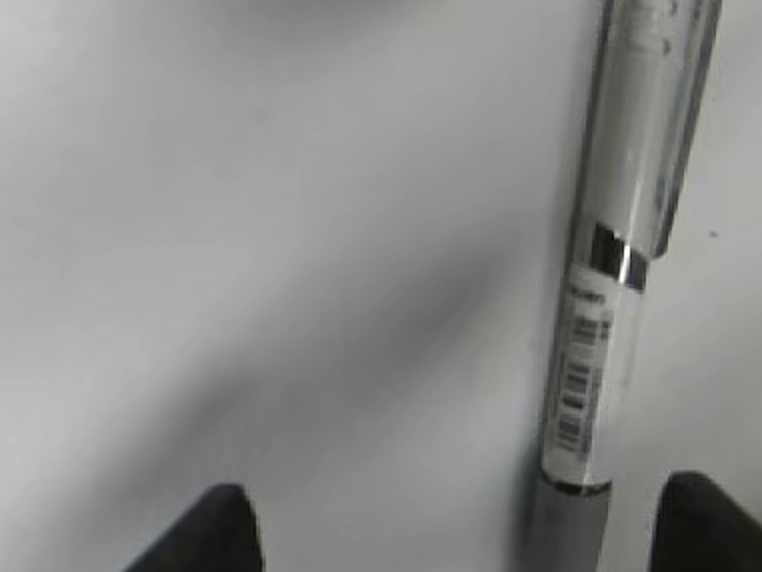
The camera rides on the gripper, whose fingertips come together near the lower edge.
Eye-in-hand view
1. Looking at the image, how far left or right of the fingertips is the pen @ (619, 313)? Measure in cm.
Right 2.3 centimetres.
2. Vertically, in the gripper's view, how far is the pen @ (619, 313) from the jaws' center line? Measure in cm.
Up 2.0 centimetres.
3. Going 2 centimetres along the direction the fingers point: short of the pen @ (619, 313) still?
Yes.
